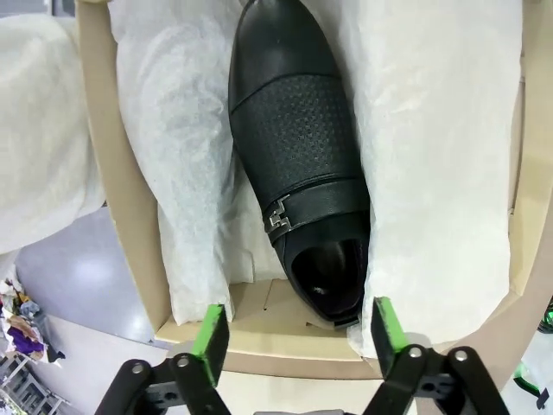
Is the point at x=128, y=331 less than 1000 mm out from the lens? No.
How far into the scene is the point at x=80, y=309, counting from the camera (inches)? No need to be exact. 87 in.
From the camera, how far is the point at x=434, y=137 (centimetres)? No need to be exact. 19 cm.
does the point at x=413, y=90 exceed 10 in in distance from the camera No.
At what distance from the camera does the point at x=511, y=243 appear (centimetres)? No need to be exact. 29 cm.
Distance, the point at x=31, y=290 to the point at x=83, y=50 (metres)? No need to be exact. 3.28 m.
